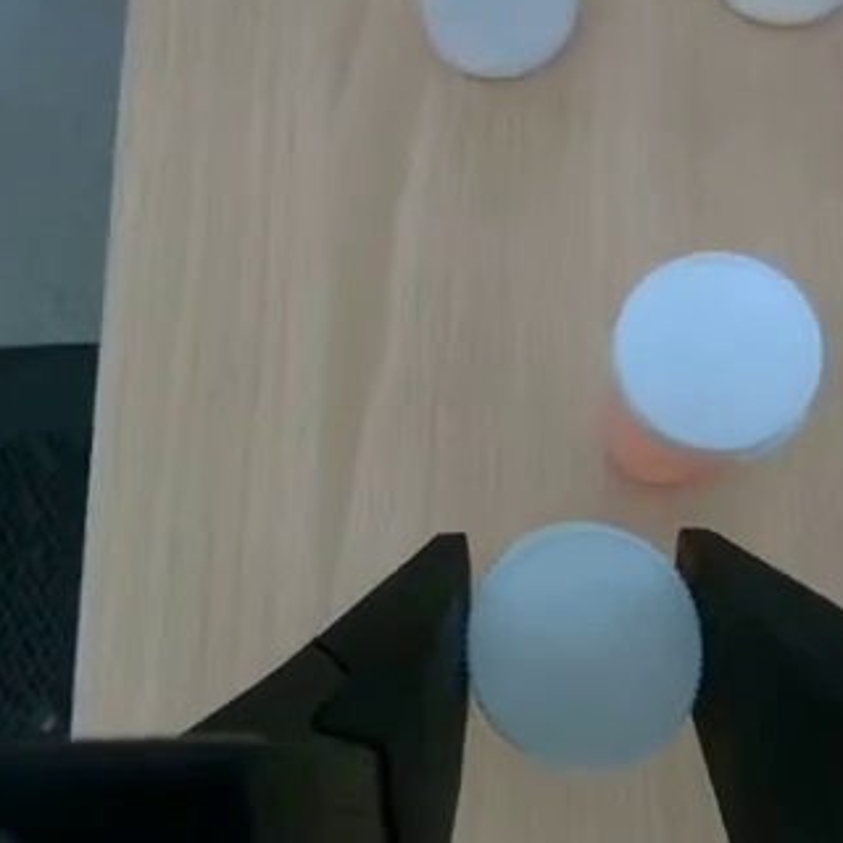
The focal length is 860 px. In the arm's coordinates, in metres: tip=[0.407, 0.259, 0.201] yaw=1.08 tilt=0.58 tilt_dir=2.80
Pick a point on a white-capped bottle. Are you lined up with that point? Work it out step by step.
White-capped bottle: at (580, 641)
Spot straight below the gripper: (569, 573)
Offset right in the picture ≈ 0.001 m
Offset up in the picture ≈ -0.008 m
Picture right, in the arm's axes = (cos(yaw), sin(yaw)) = (cos(1.08), sin(1.08)) = (0.471, 0.882)
Picture up, in the arm's axes = (-sin(yaw), cos(yaw)) = (-0.882, 0.471)
Move = offset right · picture right + offset up · picture up = 0.001 · (0.471, 0.882) + (-0.008) · (-0.882, 0.471) = (0.008, -0.003) m
Target = tip + move = (0.407, 0.259) + (0.008, -0.003) = (0.415, 0.256) m
Distance to move = √(0.008² + (-0.003)²) = 0.009 m
Lined up (within 0.02 m)? 0.009 < 0.02, so yes
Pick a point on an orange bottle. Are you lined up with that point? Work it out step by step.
Orange bottle: at (709, 362)
Spot straight below the gripper: (569, 573)
Offset right in the picture ≈ 0.018 m
Offset up in the picture ≈ 0.026 m
Picture right, in the arm's axes = (cos(yaw), sin(yaw)) = (cos(1.08), sin(1.08)) = (0.471, 0.882)
Picture up, in the arm's axes = (-sin(yaw), cos(yaw)) = (-0.882, 0.471)
Move = offset right · picture right + offset up · picture up = 0.018 · (0.471, 0.882) + 0.026 · (-0.882, 0.471) = (-0.014, 0.028) m
Target = tip + move = (0.407, 0.259) + (-0.014, 0.028) = (0.393, 0.287) m
Distance to move = √((-0.014)² + 0.028²) = 0.031 m
Lined up (within 0.02 m)? 0.031 ≥ 0.02, so no
